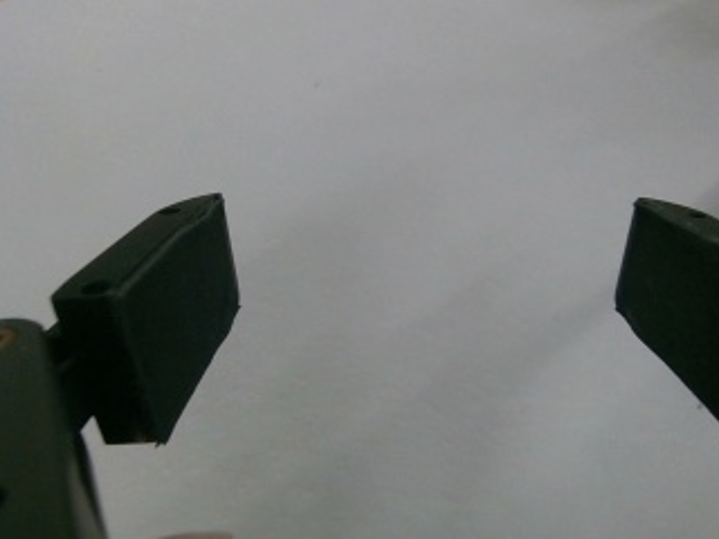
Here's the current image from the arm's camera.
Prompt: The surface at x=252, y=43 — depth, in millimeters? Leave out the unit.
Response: 278

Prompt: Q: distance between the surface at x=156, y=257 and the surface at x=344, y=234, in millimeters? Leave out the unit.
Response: 130

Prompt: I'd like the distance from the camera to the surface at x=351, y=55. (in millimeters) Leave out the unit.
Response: 266

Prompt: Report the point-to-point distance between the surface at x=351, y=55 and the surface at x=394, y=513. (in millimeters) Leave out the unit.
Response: 225

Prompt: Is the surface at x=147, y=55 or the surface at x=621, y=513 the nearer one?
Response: surface at x=621, y=513

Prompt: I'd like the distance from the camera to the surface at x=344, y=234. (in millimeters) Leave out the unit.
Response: 205

